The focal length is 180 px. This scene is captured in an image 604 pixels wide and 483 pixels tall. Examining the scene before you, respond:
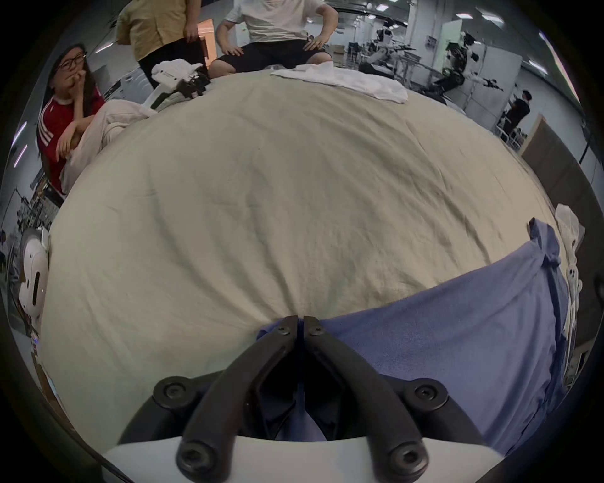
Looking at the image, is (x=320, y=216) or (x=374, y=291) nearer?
(x=374, y=291)

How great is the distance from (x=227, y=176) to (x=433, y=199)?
7.92 inches

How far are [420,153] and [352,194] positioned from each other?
0.14 meters

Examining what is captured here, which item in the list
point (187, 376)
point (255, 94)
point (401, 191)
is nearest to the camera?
point (187, 376)

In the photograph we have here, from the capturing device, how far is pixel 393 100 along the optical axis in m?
0.30

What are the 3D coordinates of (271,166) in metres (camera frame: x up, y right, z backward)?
(0.070, -0.029, -0.156)

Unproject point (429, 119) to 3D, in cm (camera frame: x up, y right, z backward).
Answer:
(28.4, 29.4, -27.6)

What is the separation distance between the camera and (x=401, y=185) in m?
0.15

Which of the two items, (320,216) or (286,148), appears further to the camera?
(286,148)

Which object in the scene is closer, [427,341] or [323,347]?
[323,347]

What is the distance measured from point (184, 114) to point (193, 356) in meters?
0.45

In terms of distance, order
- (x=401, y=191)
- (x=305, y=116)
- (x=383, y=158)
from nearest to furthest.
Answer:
(x=401, y=191) < (x=383, y=158) < (x=305, y=116)

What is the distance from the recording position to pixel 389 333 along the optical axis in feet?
0.33

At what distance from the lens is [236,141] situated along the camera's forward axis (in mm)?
184

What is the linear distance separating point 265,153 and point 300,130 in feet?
0.21

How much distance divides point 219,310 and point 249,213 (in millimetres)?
72

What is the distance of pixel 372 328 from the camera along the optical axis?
10.2 cm

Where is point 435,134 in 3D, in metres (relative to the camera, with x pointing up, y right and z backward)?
(0.200, 0.248, -0.231)

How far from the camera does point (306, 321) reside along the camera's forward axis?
0.10 metres

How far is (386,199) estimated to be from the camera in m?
0.14

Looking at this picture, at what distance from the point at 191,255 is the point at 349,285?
0.11 metres

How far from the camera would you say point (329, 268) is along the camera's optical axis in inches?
4.32

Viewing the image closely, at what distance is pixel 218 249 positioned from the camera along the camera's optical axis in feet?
0.38
